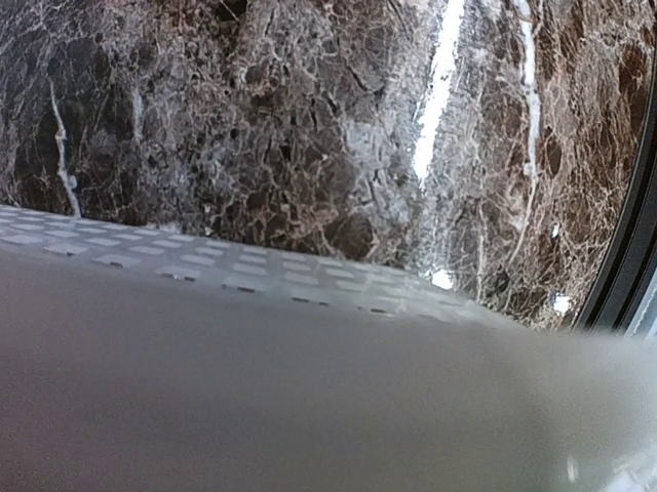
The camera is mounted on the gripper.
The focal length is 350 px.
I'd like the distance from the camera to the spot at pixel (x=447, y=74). 100mm
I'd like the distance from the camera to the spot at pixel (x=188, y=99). 97mm
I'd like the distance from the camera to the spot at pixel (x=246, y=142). 104mm
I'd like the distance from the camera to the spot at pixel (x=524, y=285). 133mm
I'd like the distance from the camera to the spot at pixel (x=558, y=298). 139mm
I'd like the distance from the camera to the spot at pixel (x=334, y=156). 108mm
